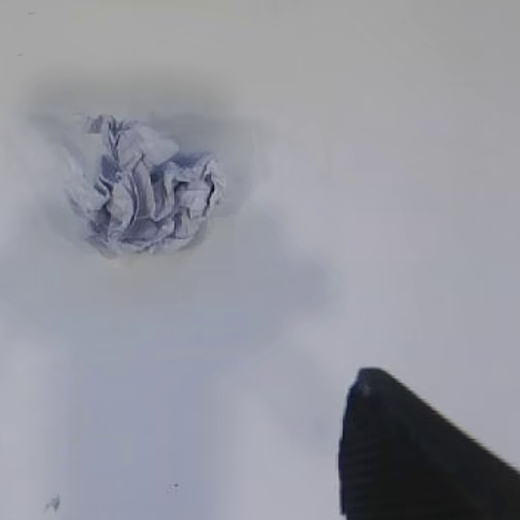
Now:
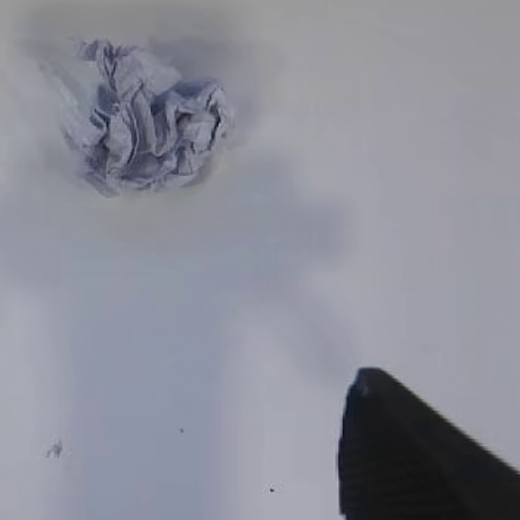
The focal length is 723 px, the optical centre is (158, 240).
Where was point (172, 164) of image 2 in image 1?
[169, 228]
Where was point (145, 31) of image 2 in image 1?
[146, 108]
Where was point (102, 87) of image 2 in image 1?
[106, 158]
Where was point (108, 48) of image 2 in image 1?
[112, 122]
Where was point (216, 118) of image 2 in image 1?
[210, 187]
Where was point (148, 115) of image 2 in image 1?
[148, 183]
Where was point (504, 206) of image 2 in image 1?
[480, 270]
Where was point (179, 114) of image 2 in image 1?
[176, 182]
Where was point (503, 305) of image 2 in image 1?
[482, 364]
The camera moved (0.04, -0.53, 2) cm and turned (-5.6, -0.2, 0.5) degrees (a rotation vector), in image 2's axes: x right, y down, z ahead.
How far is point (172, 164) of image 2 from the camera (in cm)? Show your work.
Same point in image 1: (169, 228)
Lens distortion: small
Without the rotation = (169, 228) rotated by (5.6, 0.2, -0.5) degrees = (171, 157)
Shift in y = 157 − 164 = -7 px, too small to triangulate
Depth by eye ≈ 30.9 cm
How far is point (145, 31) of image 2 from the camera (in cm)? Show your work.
Same point in image 1: (146, 108)
Lens distortion: small
Without the rotation = (146, 108) rotated by (5.6, 0.2, -0.5) degrees = (147, 34)
Shift in y = 34 − 31 = 3 px, too small to triangulate
Depth by eye ≈ 34.5 cm
